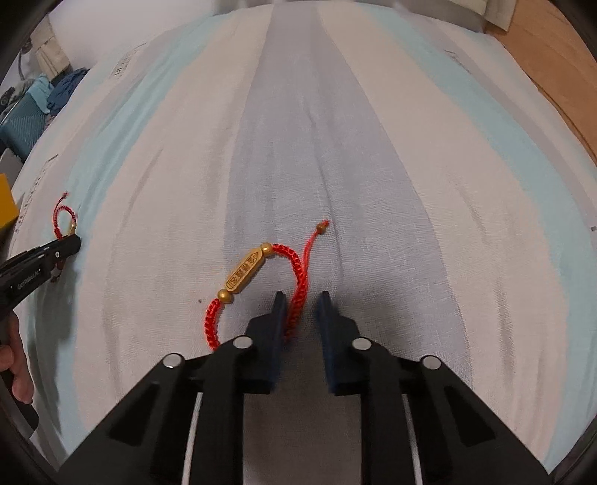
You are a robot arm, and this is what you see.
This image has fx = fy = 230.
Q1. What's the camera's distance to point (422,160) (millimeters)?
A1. That's 173 millimeters.

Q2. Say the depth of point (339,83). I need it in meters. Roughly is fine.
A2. That's 0.24 meters.

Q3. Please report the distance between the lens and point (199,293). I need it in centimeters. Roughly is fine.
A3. I'd estimate 13 centimeters.

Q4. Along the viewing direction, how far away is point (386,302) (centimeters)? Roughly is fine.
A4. Maybe 12 centimeters.

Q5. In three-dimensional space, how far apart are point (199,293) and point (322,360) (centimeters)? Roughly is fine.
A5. The distance is about 8 centimeters.

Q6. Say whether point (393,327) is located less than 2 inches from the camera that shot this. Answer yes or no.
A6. no

